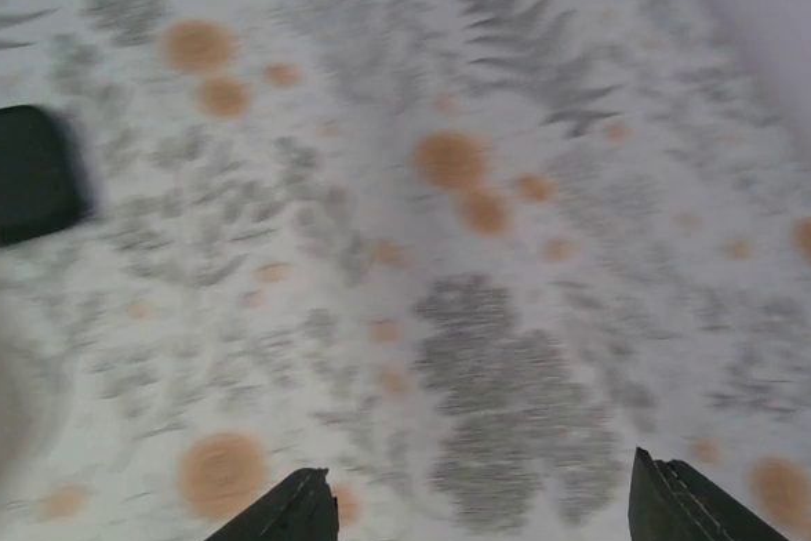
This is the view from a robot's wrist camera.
My fingers vs the phone @ (11,141): how far apart, left to right? Answer: left 25.8 centimetres
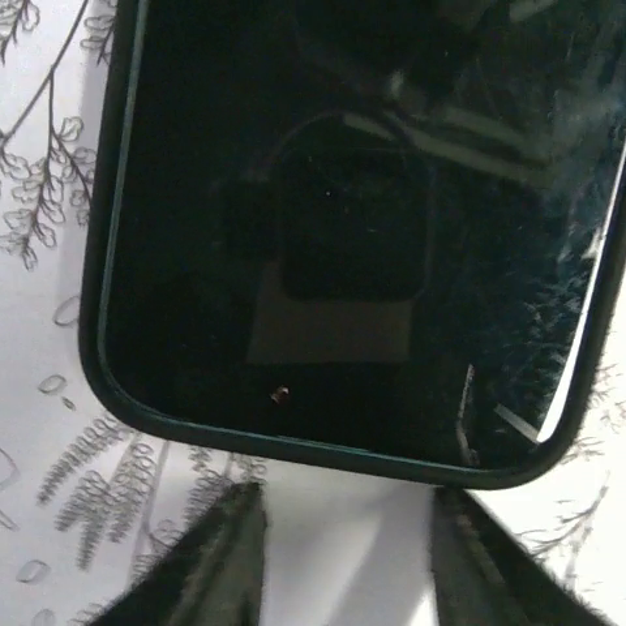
My fingers vs the phone @ (377,155): how far apart, left to right? Answer: right 0.4 centimetres
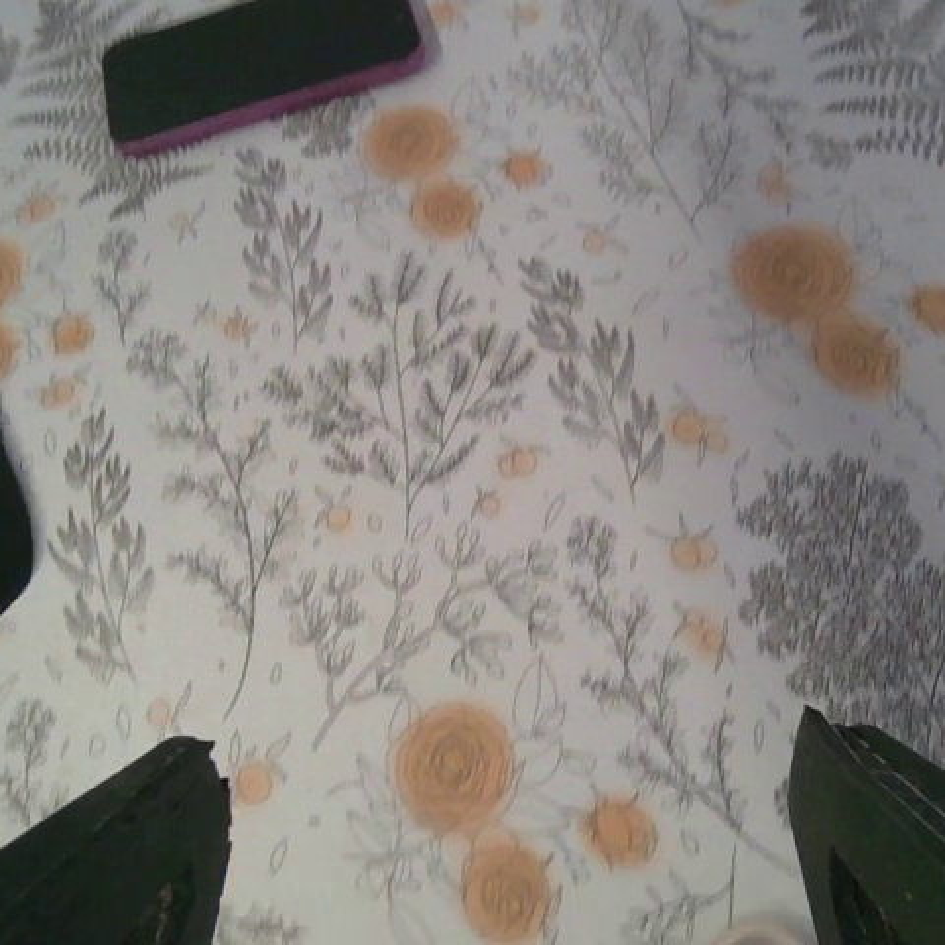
My fingers vs the phone @ (268,58): how far apart, left to right? Answer: left 12.1 centimetres
